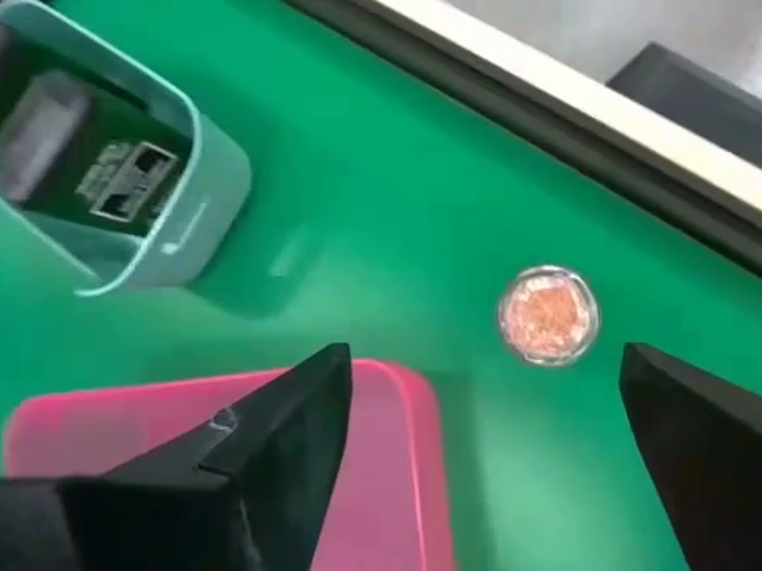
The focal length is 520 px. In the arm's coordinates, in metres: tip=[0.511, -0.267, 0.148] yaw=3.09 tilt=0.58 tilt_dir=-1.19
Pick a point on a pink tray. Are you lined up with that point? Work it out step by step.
Pink tray: at (76, 433)
Where the gripper would land: (540, 368)
Error right in the picture ≈ -0.223 m
Error up in the picture ≈ -0.032 m
Picture right, in the arm's axes = (cos(yaw), sin(yaw)) = (cos(3.09), sin(3.09)) = (-0.999, 0.052)
Picture up, in the arm's axes = (-sin(yaw), cos(yaw)) = (-0.052, -0.999)
Move = error right · picture right + error up · picture up = -0.223 · (-0.999, 0.052) + (-0.032) · (-0.052, -0.999) = (0.224, 0.020) m
Target = tip + move = (0.511, -0.267) + (0.224, 0.020) = (0.735, -0.247) m
Distance to move = √(0.224² + 0.020²) = 0.225 m
Lined up (within 0.02 m)? 0.225 ≥ 0.02, so no
